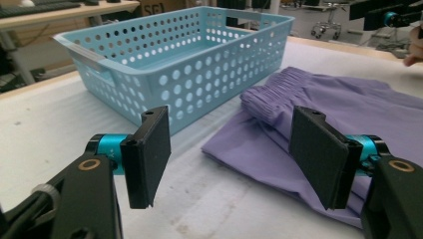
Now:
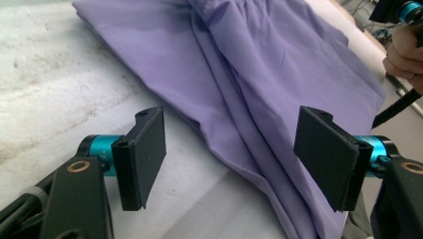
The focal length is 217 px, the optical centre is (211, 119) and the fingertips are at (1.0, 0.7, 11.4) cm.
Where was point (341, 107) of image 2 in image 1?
[409, 141]
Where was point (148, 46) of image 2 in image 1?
[245, 154]
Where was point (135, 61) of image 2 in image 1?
[243, 166]
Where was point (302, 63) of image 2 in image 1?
[354, 120]
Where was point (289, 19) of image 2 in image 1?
[327, 94]
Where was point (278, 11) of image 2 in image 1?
[316, 93]
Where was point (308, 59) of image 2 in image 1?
[358, 114]
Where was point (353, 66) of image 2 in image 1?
[404, 102]
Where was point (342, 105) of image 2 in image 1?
[409, 139]
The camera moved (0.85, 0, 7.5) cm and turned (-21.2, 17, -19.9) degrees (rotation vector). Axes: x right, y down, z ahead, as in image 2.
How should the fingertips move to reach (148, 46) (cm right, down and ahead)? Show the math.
In image 1: (245, 154)
Lens distortion: small
Without the rotation = (245, 154) rotated by (21.2, -17, 19.9) degrees = (181, 72)
Shift in x = 181 - 148 = 33 px
Pixels from centre = 181 - 211 = -30 px
Depth = (focal length * move right - pixels from centre * move ahead) / shift = (217 * 0.85 - (-30) * 7.5) / 33 = (184.45 - (-225)) / 33 = 409.45 / 33 = 12.4 cm
Right of the camera = (x - centre x) * depth / focal length = (148 - 211) * 12.4 / 217 = -3.6 cm
Down from the camera = (y - centre y) * depth / focal length = (46 - 119) * 12.4 / 217 = -4.2 cm
Offset = (right, down, depth) - fingertips = (-3.6, -4.2, 12.4) - (1.0, 0.7, 11.4) = (-4.6, -4.9, 1.0) cm
Between the fingers? no
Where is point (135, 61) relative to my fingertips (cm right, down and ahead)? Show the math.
In image 1: (243, 166)
Lens distortion: small
Without the rotation = (243, 166) rotated by (21.2, -17, 19.9) degrees = (175, 83)
Shift in x = 175 - 135 = 40 px
Pixels from centre = 175 - 211 = -36 px
Depth = (focal length * move right - pixels from centre * move ahead) / shift = (217 * 0.85 - (-36) * 7.5) / 40 = (184.45 - (-270)) / 40 = 454.45 / 40 = 11.4 cm
Right of the camera = (x - centre x) * depth / focal length = (135 - 211) * 11.4 / 217 = -4.0 cm
Down from the camera = (y - centre y) * depth / focal length = (61 - 119) * 11.4 / 217 = -3.0 cm
Offset = (right, down, depth) - fingertips = (-4.0, -3.0, 11.4) - (1.0, 0.7, 11.4) = (-5.0, -3.7, 0.0) cm
Between the fingers? no
